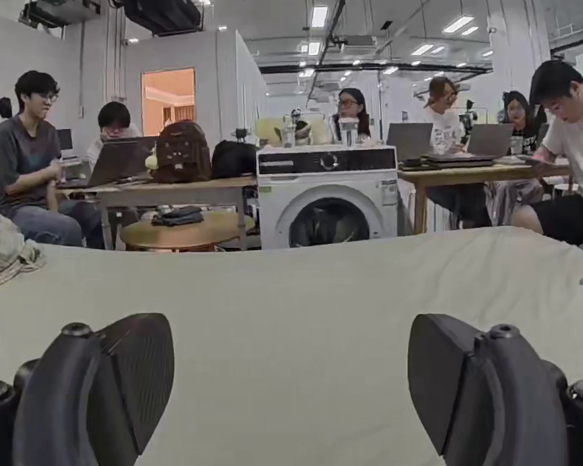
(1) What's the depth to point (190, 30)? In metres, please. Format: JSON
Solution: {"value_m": 5.43}
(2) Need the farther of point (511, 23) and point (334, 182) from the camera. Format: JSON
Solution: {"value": "point (511, 23)"}
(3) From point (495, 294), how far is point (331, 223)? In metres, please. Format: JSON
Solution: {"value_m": 0.91}
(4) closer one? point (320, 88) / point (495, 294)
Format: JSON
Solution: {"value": "point (495, 294)"}
